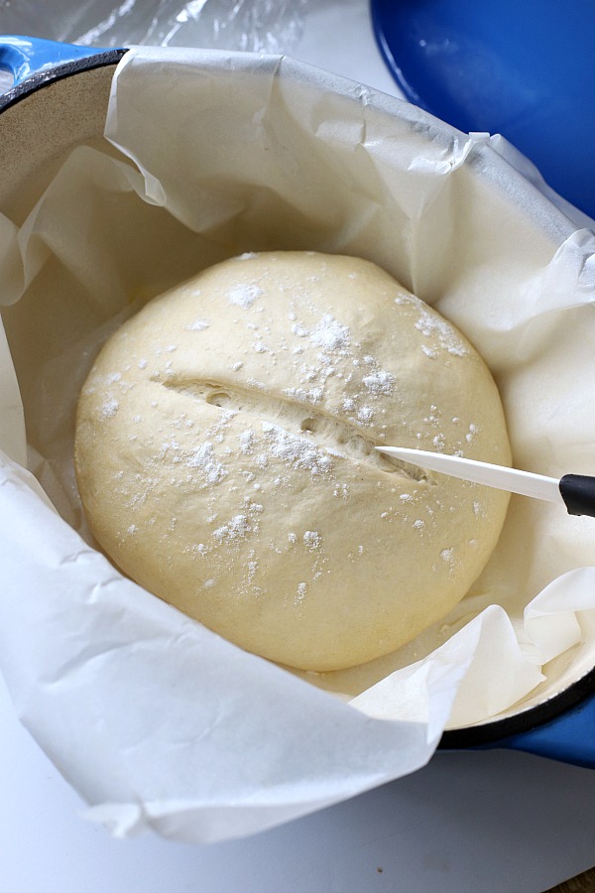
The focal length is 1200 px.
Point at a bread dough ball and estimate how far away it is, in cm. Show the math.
Position in the image: (293, 457)
Endpoints: (108, 344), (480, 571)
Span in the image = sqrt((480 - 108)^2 + (571 - 344)^2) = 436 px
Actual span: about 19.5 cm
Depth = focal length * actual span / span in the image = 1200 * 19.5 / 436 = 53.7 cm
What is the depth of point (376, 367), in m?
0.54
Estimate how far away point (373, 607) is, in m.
0.53
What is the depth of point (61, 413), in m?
0.61
